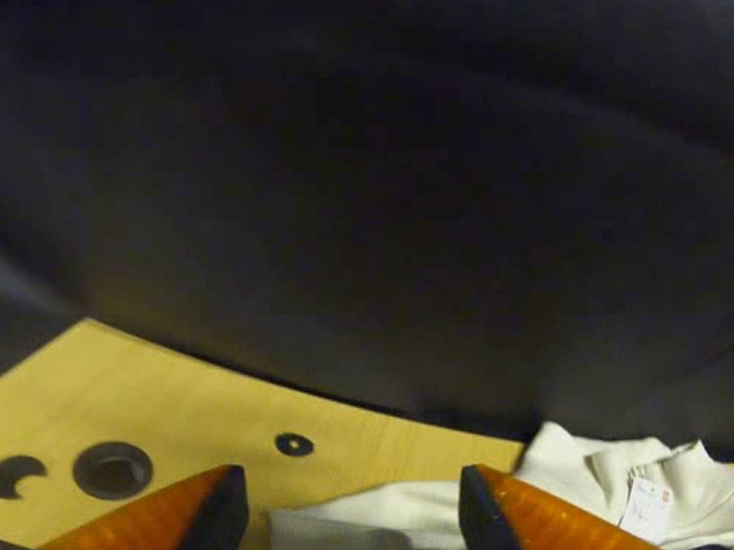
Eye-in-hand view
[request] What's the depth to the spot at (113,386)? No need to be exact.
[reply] 29 centimetres
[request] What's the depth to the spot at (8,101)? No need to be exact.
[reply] 18 centimetres
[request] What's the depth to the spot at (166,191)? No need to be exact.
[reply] 20 centimetres
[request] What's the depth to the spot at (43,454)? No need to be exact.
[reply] 23 centimetres
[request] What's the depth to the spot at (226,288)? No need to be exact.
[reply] 24 centimetres
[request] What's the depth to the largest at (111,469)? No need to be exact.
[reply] 23 centimetres
